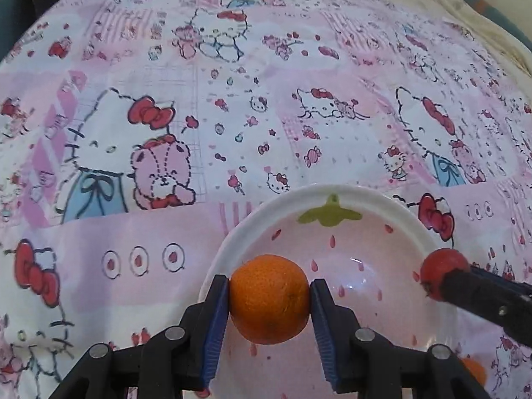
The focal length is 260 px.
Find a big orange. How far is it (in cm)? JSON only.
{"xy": [268, 288], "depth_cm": 10.5}
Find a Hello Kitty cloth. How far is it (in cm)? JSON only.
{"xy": [172, 97], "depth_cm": 20.0}
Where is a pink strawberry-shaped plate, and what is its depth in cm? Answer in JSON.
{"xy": [352, 236], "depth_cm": 19.5}
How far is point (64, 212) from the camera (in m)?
0.137
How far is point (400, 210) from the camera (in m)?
0.190
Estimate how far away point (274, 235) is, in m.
0.175
